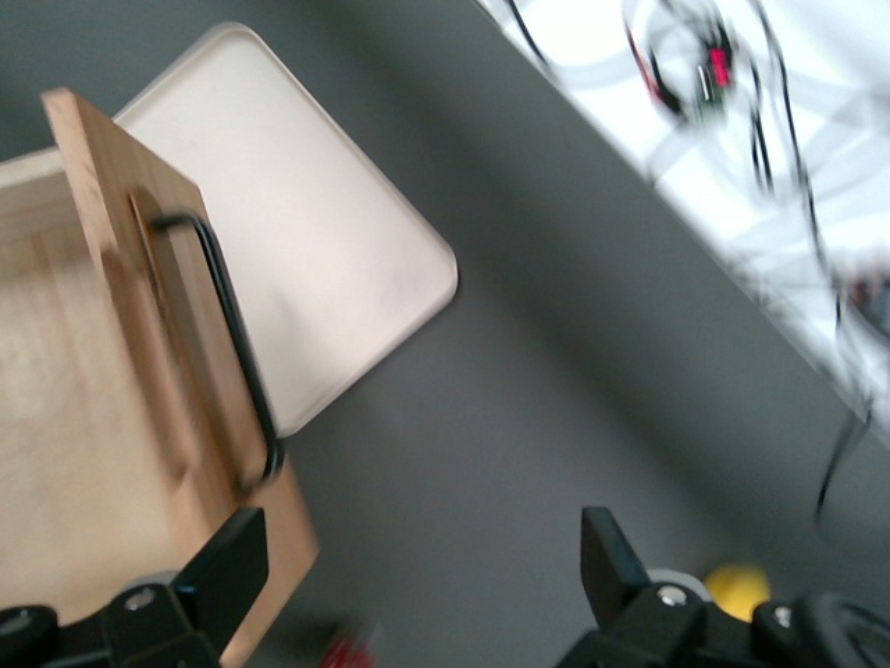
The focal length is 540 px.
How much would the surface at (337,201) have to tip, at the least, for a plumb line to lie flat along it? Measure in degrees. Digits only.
89

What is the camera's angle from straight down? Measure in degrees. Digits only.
2

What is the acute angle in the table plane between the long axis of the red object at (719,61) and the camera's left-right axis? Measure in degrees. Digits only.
77

